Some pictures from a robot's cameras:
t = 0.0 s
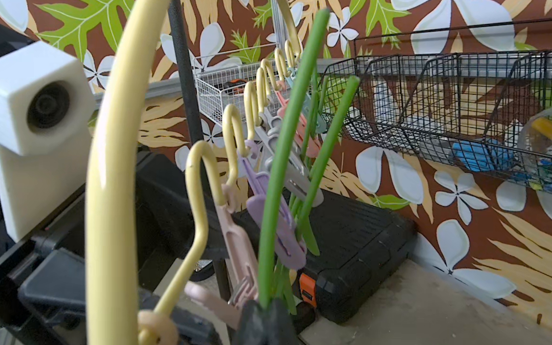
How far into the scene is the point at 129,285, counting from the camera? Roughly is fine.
Roughly 59 mm.
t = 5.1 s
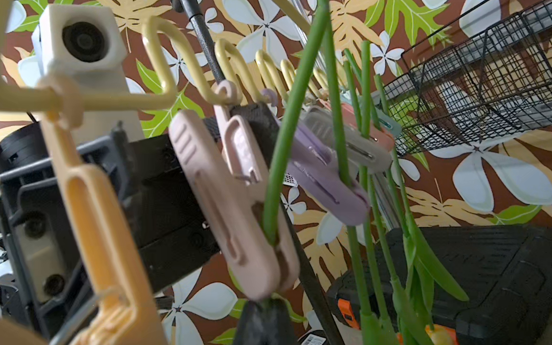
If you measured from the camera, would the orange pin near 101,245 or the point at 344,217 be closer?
The orange pin near 101,245.
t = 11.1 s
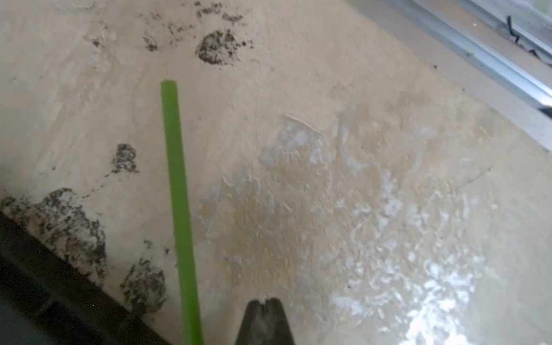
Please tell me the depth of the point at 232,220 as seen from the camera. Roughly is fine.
Roughly 130 mm.
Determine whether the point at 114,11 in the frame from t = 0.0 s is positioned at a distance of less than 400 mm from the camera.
No.
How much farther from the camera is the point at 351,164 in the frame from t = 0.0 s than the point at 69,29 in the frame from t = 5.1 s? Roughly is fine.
694 mm.
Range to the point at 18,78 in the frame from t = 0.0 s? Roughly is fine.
Roughly 107 mm.
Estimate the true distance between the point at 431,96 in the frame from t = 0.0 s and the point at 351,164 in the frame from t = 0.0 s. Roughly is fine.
Roughly 292 mm.
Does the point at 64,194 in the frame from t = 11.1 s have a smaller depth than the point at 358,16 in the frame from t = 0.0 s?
Yes.
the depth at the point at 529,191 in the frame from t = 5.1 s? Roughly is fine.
Roughly 600 mm.
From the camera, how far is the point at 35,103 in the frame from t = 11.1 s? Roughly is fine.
Roughly 135 mm.
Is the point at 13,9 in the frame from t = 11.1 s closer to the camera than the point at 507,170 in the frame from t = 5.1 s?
Yes.
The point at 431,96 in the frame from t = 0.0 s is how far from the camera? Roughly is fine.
Roughly 590 mm.
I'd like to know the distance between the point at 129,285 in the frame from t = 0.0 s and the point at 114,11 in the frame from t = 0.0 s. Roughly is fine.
Roughly 762 mm.
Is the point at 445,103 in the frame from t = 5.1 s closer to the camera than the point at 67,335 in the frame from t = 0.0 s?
No.
